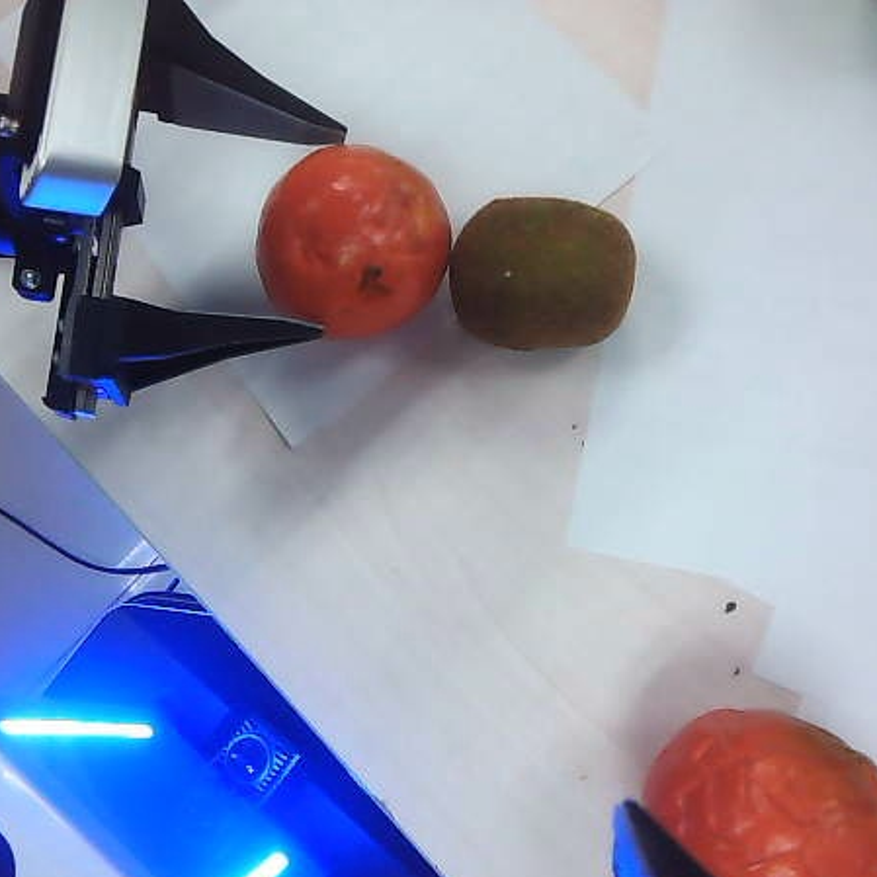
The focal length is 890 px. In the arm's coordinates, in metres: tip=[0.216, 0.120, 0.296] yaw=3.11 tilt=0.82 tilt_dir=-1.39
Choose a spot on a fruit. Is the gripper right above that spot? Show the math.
Fruit: pixel (352, 239)
Going straight down, the gripper lands at: (480, 726)
Offset right in the image ≈ -0.038 m
Offset up in the image ≈ 0.174 m
Image right, in the arm's axes = (cos(yaw), sin(yaw)) = (cos(3.11), sin(3.11)) = (-1.000, 0.032)
Image up, in the arm's axes = (-sin(yaw), cos(yaw)) = (-0.032, -1.000)
Move = offset right × image right + offset up × image up = -0.038 × (-1.000, 0.032) + 0.174 × (-0.032, -1.000) = (0.032, -0.175) m
Target = tip + move = (0.216, 0.120) + (0.032, -0.175) = (0.248, -0.055) m
Distance to move = √(0.032² + (-0.175)²) = 0.178 m
Lined up (within 0.02 m)? 0.178 ≥ 0.02, so no
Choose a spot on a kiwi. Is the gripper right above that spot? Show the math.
Kiwi: pixel (543, 270)
Going straight down, the gripper lands at: (480, 726)
Offset right in the image ≈ 0.031 m
Offset up in the image ≈ 0.168 m
Image right, in the arm's axes = (cos(yaw), sin(yaw)) = (cos(3.11), sin(3.11)) = (-1.000, 0.032)
Image up, in the arm's axes = (-sin(yaw), cos(yaw)) = (-0.032, -1.000)
Move = offset right × image right + offset up × image up = 0.031 × (-1.000, 0.032) + 0.168 × (-0.032, -1.000) = (-0.036, -0.167) m
Target = tip + move = (0.216, 0.120) + (-0.036, -0.167) = (0.180, -0.047) m
Distance to move = √((-0.036)² + (-0.167)²) = 0.171 m
Lined up (within 0.02 m)? 0.171 ≥ 0.02, so no
